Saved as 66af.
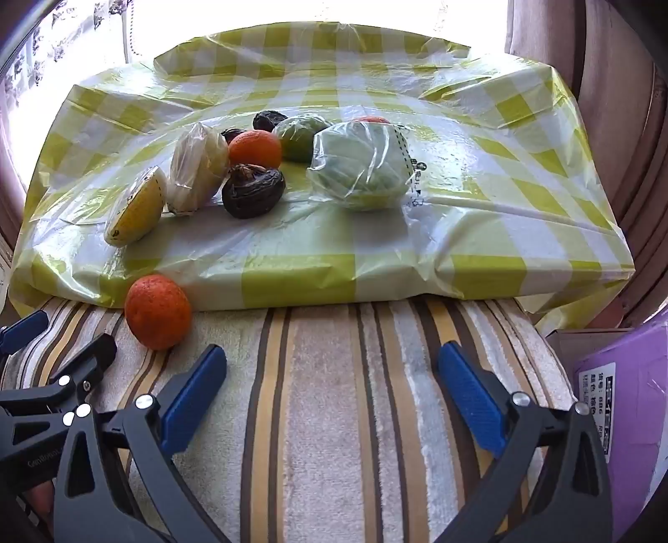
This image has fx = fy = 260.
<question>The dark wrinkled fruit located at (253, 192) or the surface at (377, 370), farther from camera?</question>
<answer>dark wrinkled fruit located at (253, 192)</answer>
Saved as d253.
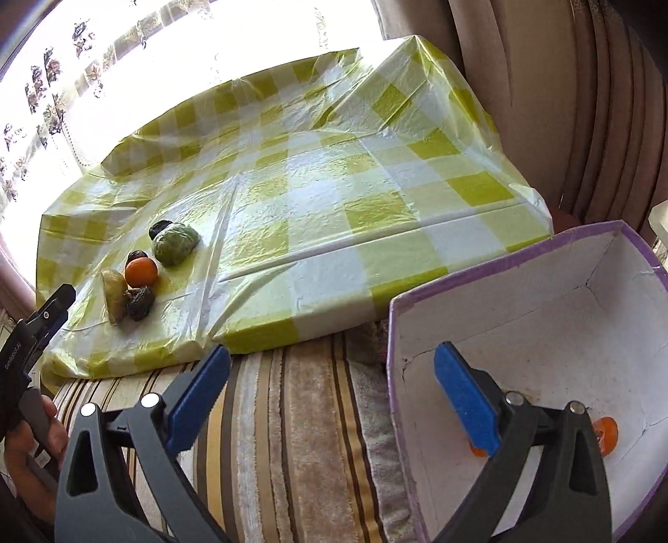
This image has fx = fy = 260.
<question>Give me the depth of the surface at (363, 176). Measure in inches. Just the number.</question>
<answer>11.1</answer>
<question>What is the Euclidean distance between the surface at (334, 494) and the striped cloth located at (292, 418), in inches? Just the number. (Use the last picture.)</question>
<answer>2.1</answer>
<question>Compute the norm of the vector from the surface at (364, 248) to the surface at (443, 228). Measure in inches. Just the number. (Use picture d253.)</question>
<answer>2.7</answer>
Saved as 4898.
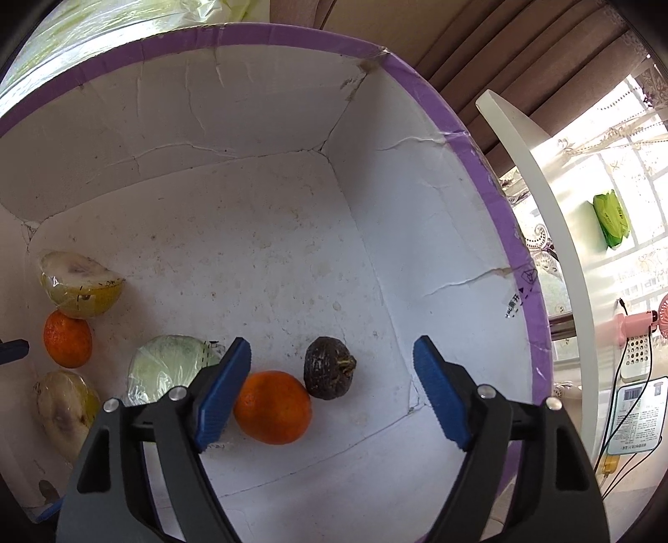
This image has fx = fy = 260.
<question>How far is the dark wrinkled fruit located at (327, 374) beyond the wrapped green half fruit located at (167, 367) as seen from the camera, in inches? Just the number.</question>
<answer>1.4</answer>
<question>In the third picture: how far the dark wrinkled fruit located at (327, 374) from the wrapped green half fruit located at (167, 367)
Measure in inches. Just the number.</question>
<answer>3.5</answer>
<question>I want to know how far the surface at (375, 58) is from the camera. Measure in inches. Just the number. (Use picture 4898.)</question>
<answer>4.6</answer>
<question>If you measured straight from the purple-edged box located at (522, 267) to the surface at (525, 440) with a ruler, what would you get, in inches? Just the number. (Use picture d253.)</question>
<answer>6.7</answer>
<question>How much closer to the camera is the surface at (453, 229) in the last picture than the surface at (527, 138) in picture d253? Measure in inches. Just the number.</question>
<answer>11.8</answer>
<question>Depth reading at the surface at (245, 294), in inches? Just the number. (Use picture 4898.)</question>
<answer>6.4</answer>
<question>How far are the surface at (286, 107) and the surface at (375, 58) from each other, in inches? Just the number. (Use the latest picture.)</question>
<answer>2.8</answer>
